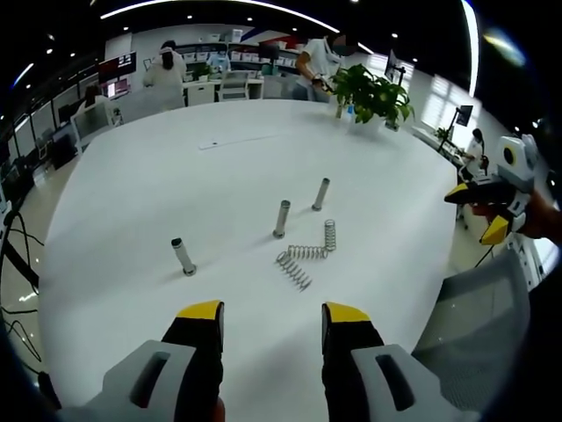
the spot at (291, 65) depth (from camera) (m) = 4.06
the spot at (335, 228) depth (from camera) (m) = 0.28
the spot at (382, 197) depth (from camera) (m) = 0.37
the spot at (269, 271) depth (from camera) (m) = 0.22
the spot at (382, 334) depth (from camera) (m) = 0.17
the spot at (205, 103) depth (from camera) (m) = 2.27
